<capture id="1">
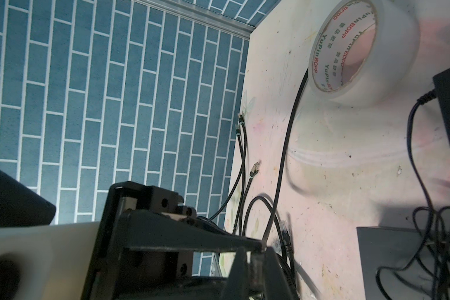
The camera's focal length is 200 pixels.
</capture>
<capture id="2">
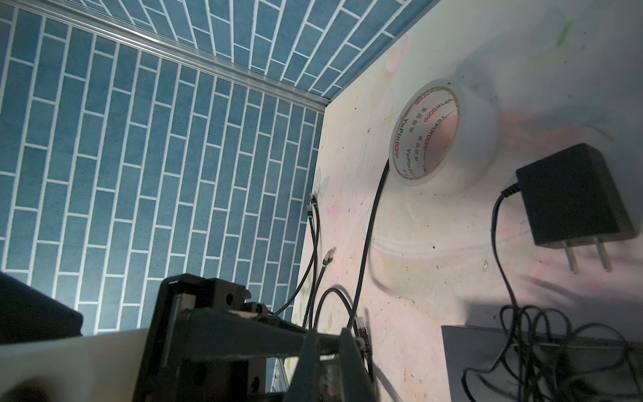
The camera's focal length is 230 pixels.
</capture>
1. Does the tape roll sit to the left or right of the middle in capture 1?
Right.
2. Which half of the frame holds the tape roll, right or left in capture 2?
Right.
